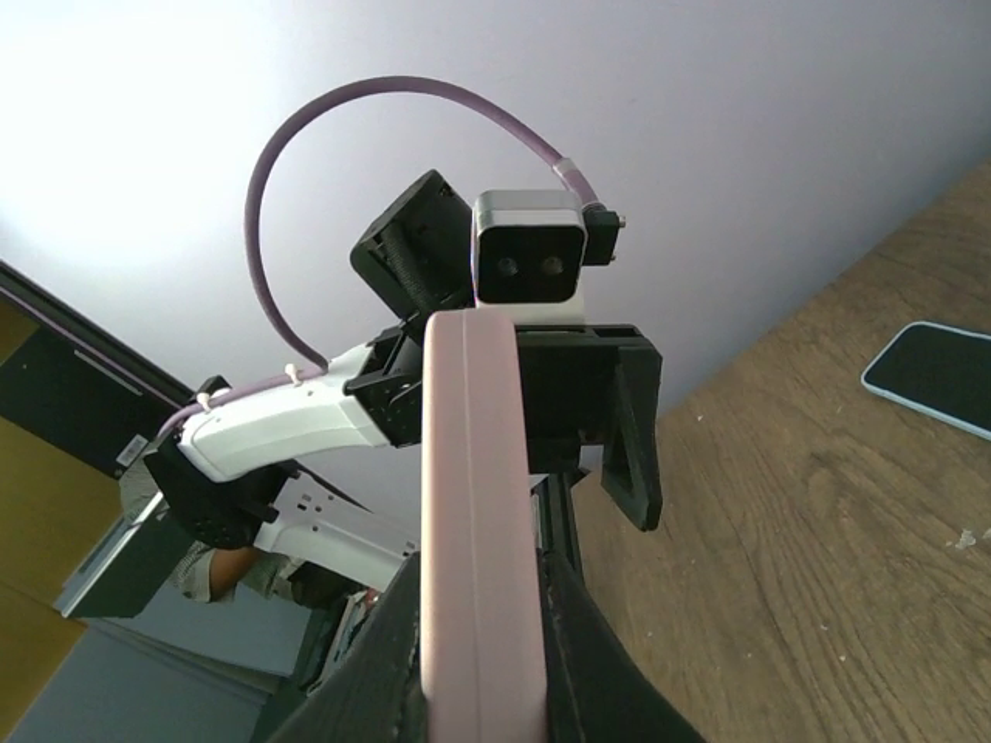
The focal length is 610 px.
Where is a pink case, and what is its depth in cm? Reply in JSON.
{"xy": [483, 672], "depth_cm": 6.1}
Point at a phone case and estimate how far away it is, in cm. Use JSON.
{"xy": [872, 387], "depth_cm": 53.2}
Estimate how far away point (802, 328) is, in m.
0.671
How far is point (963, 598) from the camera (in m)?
0.387
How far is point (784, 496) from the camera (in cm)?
54.7
